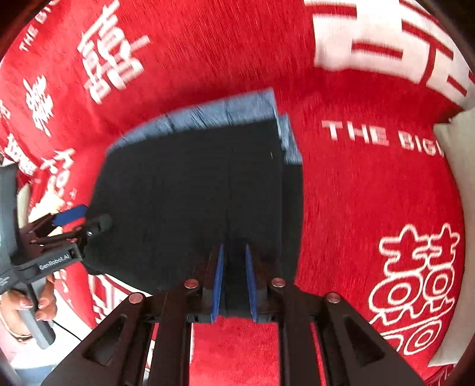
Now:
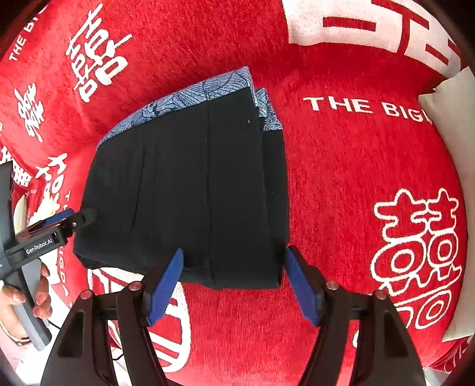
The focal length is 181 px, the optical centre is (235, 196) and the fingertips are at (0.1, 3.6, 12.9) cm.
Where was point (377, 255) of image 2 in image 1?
[376, 288]
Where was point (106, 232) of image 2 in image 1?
[119, 242]
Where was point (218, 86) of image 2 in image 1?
[241, 109]
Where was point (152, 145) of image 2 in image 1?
[168, 159]
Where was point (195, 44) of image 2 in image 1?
[216, 55]
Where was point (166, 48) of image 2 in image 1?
[185, 56]
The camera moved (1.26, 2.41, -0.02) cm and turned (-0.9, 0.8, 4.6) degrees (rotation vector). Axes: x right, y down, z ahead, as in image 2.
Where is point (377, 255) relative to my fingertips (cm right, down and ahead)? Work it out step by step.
Same point in image 1: (376, 288)
Lens distortion: too large to triangulate
Depth ≈ 13.8 cm
Right of the camera ≈ 14.7 cm
Down from the camera ≈ 6.2 cm
Offset = (right, down, depth) − fingertips = (14.7, 6.2, 13.8) − (0.1, 3.6, 12.9) = (14.6, 2.6, 0.9) cm
If I closed now, would that point be between the fingertips? no
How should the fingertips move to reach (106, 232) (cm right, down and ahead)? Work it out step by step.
Same point in image 1: (119, 242)
Lens distortion: too large to triangulate
Depth ≈ 16.7 cm
Right of the camera ≈ -14.9 cm
Down from the camera ≈ 4.3 cm
Offset = (right, down, depth) − fingertips = (-14.9, 4.3, 16.7) − (0.1, 3.6, 12.9) = (-15.0, 0.7, 3.8) cm
If I closed now, would that point be between the fingertips? no
